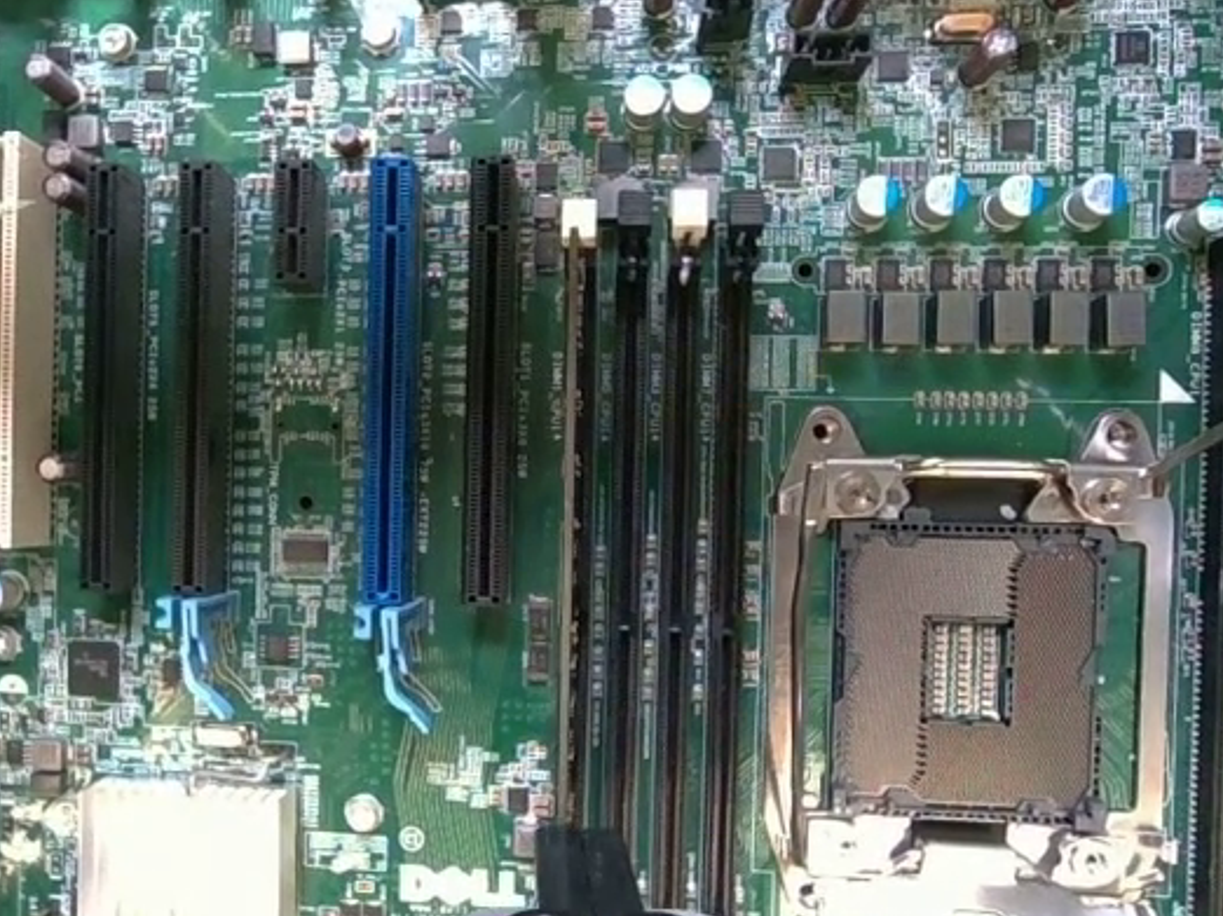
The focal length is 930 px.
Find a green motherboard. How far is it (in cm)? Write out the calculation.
Position in the image: (720, 490)
Opposite edges: (50, 495), (1200, 495)
Apparent size = 1200 − 50 = 1150 px
Actual size ≈ 23.8 cm
Depth = focal length × actual size / apparent size = 930 × 23.8 / 1150 = 19.2 cm
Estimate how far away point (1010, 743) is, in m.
0.181
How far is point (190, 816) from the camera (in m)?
0.190
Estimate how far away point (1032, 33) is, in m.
0.181
